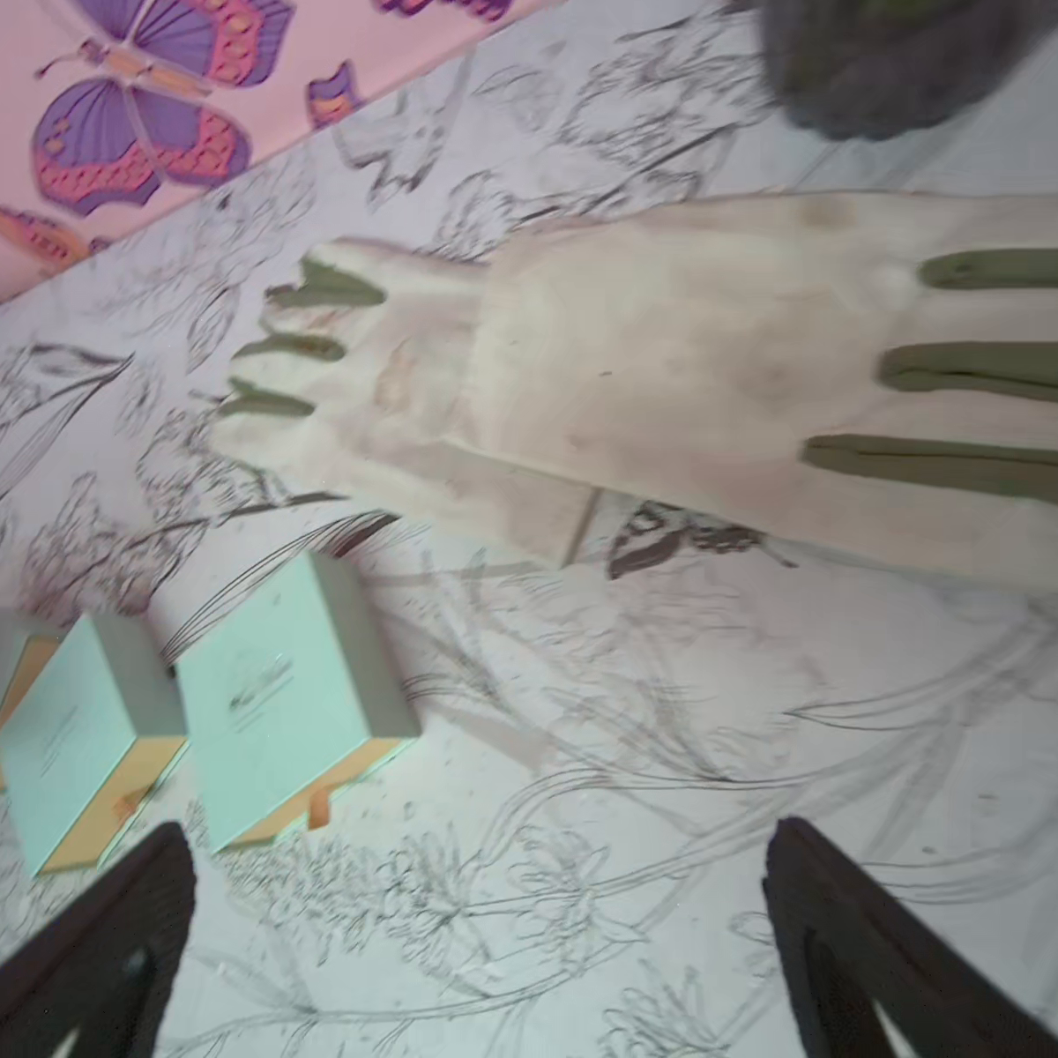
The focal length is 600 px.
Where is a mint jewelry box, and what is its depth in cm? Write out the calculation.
Position in the image: (301, 714)
Edges: (241, 604), (326, 811)
Apparent size = √((326 − 241)² + (811 − 604)²) = 224 px
Actual size ≈ 9.6 cm
Distance = focal length × actual size / apparent size = 600 × 9.6 / 224 = 25.7 cm
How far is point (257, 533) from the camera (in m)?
0.346
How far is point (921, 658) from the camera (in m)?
0.187
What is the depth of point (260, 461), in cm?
35.3
